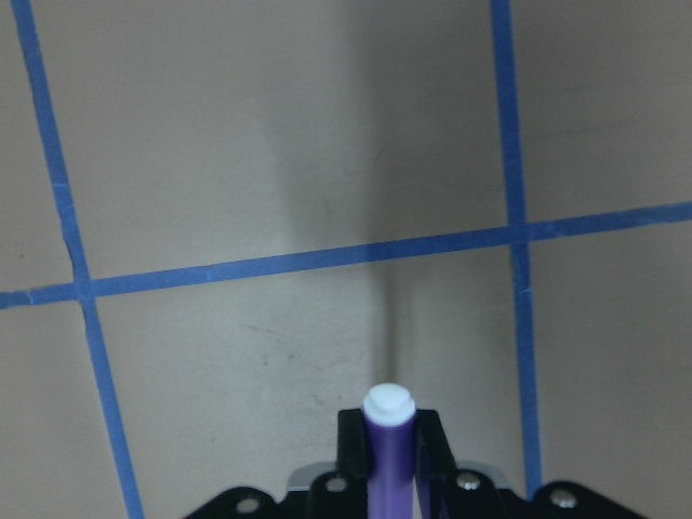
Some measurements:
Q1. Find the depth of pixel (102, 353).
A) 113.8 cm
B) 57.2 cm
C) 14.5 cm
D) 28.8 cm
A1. D

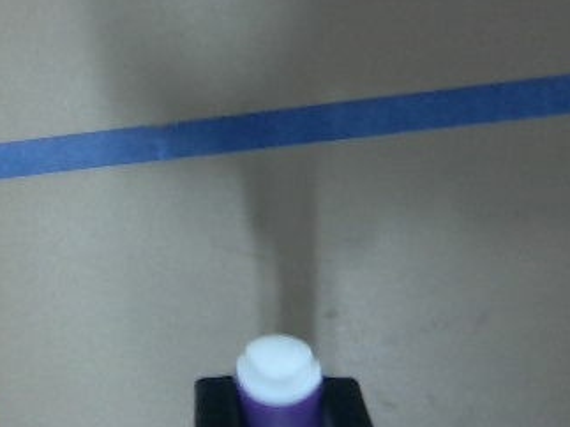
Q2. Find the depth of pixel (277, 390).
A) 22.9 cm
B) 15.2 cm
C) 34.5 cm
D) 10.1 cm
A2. B

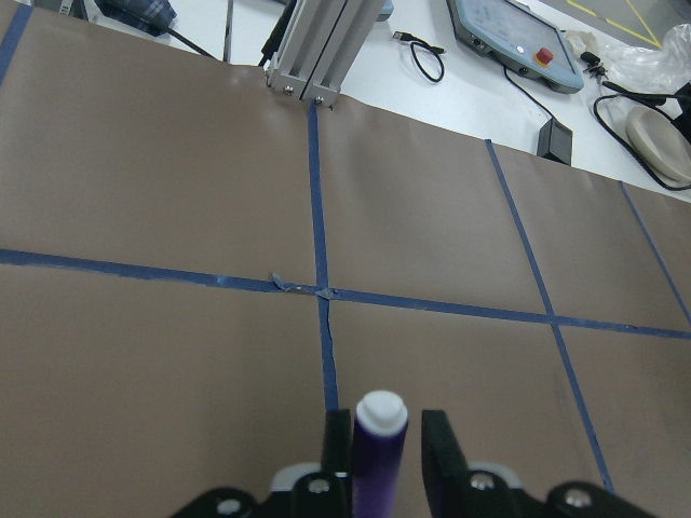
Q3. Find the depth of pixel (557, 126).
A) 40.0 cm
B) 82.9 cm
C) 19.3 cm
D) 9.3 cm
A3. B

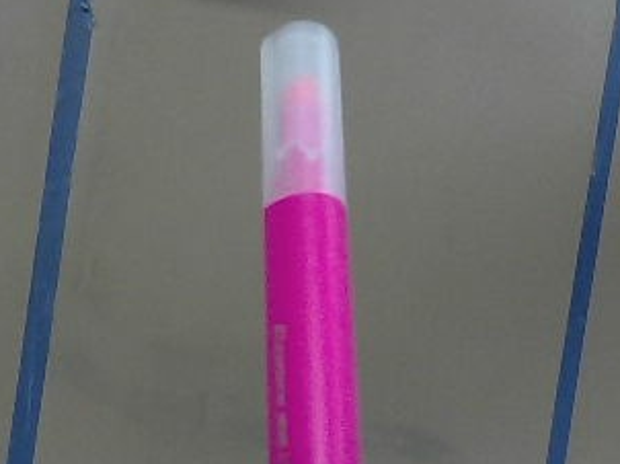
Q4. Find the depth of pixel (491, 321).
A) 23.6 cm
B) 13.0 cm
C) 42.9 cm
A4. C

